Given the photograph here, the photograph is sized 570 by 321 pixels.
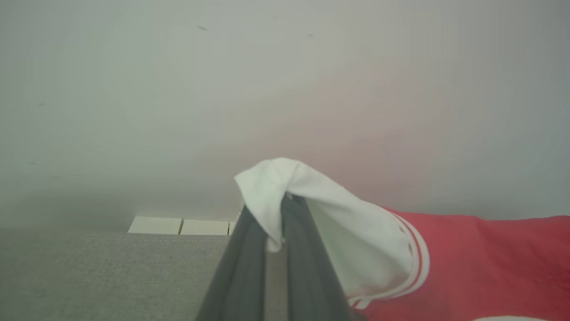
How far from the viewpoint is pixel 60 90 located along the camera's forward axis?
0.29 meters

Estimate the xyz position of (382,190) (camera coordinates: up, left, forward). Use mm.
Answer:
(-52, -173, 401)

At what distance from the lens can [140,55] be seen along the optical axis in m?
0.26

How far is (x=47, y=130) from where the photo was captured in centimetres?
32.2

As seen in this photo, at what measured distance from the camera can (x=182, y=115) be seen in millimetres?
310

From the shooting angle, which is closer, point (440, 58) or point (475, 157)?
point (440, 58)

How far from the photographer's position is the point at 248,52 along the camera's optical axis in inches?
10.29

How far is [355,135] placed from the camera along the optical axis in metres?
0.33

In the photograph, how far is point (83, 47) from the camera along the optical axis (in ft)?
0.84

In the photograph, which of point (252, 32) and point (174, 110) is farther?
point (174, 110)

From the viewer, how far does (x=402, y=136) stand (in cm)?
33.4

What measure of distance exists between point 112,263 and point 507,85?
505 millimetres

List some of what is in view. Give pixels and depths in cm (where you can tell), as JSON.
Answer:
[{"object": "shirt", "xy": [478, 262]}, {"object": "pale wall", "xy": [175, 89], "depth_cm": 28.8}]

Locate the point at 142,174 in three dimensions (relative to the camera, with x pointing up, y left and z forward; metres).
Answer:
(-0.022, 0.239, 0.373)

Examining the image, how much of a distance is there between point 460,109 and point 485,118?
4.7 cm

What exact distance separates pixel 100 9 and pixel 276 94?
0.22 m

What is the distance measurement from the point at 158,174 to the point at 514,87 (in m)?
0.55

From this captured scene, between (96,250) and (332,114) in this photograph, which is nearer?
(96,250)
